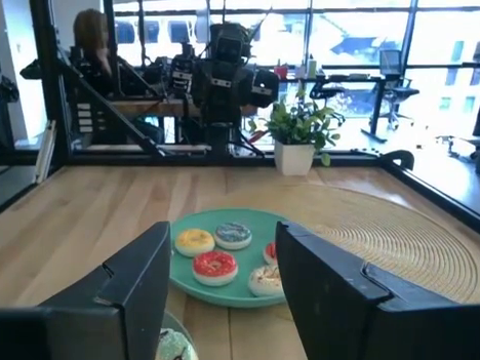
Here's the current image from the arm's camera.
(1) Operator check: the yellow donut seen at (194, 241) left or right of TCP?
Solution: Left, as far as I can tell.
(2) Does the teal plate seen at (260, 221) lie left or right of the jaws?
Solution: My answer: right.
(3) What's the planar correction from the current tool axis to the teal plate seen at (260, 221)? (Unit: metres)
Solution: Aligning the claw with the teal plate seen at (260, 221) in gripper coordinates takes 0.075 m to the right and 0.157 m down.
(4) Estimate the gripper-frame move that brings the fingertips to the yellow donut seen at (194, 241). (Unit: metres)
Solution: It's 0.016 m to the left, 0.156 m down and 0.269 m forward in the gripper's frame.
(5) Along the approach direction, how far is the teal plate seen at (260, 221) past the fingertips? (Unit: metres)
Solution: Roughly 0.328 m ahead of the tips.
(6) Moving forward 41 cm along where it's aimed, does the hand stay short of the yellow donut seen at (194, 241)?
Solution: Nope.
